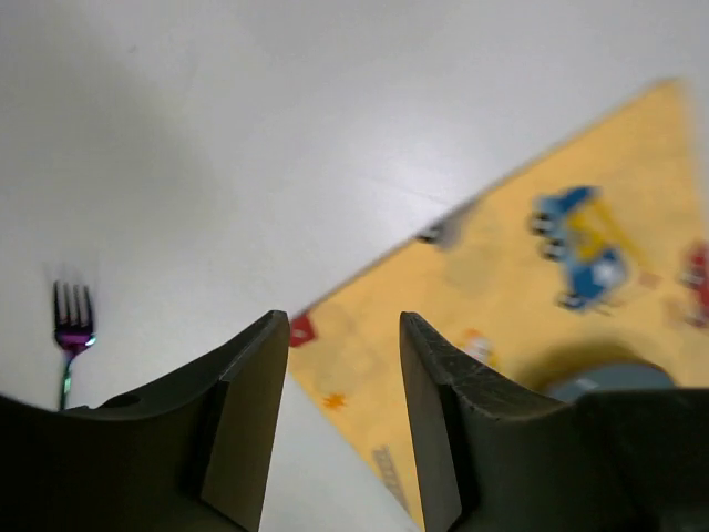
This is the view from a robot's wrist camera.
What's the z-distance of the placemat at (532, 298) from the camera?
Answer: I'd estimate 361 millimeters.
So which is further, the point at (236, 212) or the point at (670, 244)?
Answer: The point at (670, 244) is further.
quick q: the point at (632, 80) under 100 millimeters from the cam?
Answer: no
